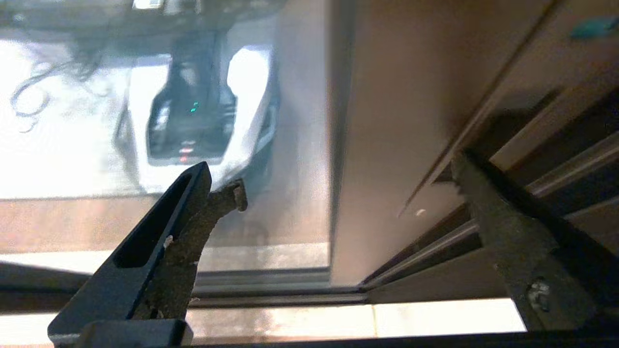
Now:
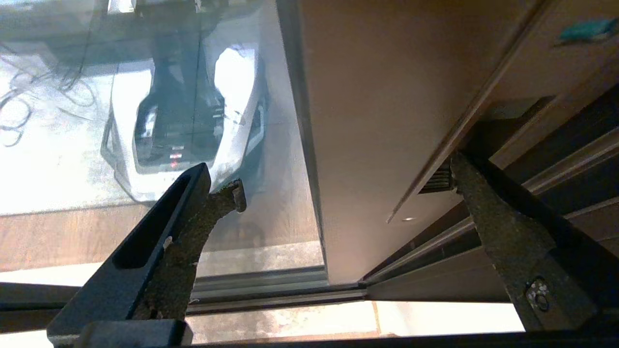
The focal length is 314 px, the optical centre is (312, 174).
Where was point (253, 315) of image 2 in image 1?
[252, 312]
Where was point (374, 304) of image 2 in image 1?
[373, 308]
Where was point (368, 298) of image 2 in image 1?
[368, 302]
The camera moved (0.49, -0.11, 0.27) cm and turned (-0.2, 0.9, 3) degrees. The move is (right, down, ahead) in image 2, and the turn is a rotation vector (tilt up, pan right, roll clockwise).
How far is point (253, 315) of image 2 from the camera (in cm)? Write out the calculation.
Same point in image 1: (252, 312)
Lens distortion: small
Corrected for the turn = (252, 312) rotated by (0.2, -0.9, -3) degrees = (254, 314)
Shift in x = 254 − 253 = 1 px, too small to triangulate
Depth by eye ≈ 111.7 cm
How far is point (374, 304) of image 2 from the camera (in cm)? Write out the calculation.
Same point in image 1: (373, 308)
Lens distortion: small
Corrected for the turn = (373, 308) rotated by (0.2, -0.9, -3) degrees = (375, 303)
Shift in x = 375 − 374 = 1 px, too small to triangulate
Depth by eye ≈ 110.0 cm
